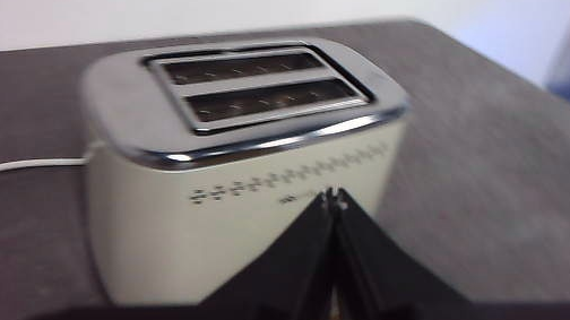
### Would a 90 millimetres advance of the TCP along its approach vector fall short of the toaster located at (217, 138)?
Yes

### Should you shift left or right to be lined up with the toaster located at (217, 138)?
Left

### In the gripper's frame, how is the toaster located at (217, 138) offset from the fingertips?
Left 76 millimetres, down 69 millimetres and forward 193 millimetres

